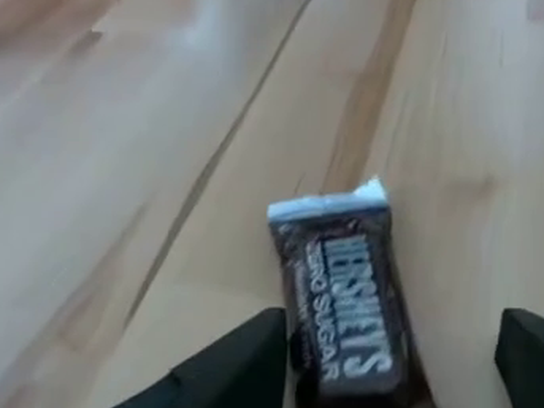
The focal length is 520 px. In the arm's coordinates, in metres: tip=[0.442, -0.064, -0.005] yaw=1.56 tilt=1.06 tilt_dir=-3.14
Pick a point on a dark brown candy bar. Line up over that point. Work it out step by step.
Dark brown candy bar: pixel (359, 346)
Spot straight below the gripper: (397, 331)
Error right in the image ≈ -0.008 m
Error up in the image ≈ -0.006 m
Image right, in the arm's axes = (cos(yaw), sin(yaw)) = (cos(1.56), sin(1.56)) = (0.011, 1.000)
Image up, in the arm's axes = (-sin(yaw), cos(yaw)) = (-1.000, 0.011)
Move = error right · image right + error up · image up = -0.008 · (0.011, 1.000) + (-0.006) · (-1.000, 0.011) = (0.006, -0.008) m
New position = tip + move = (0.442, -0.064) + (0.006, -0.008) = (0.448, -0.072) m
Length of the move = √(0.006² + (-0.008)²) = 0.010 m
Lined up before the move (within 0.02 m)? 0.010 < 0.02, so yes
